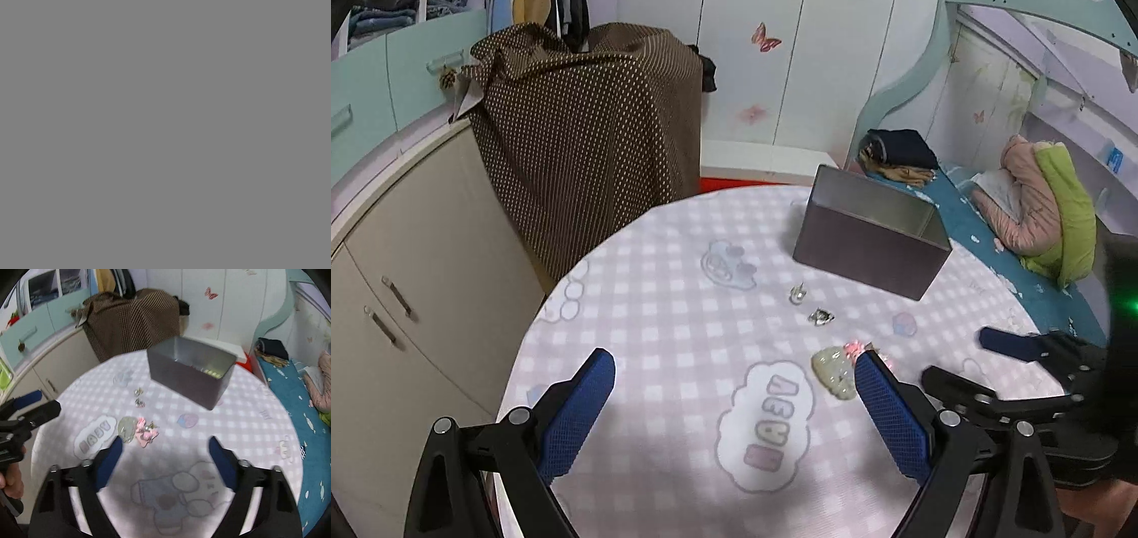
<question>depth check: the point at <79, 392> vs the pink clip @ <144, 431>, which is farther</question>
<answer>The point at <79, 392> lies farther out.</answer>
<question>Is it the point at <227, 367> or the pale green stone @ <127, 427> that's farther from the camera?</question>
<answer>That's the point at <227, 367>.</answer>
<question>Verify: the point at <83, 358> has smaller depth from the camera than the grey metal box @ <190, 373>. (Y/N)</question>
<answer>N</answer>
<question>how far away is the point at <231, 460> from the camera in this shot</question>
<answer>Its depth is about 0.071 m.</answer>
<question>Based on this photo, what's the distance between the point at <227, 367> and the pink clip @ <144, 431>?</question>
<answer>They're about 0.194 m apart.</answer>
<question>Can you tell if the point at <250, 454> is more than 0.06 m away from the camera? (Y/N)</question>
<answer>Y</answer>
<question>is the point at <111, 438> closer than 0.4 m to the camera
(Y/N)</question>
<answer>Y</answer>
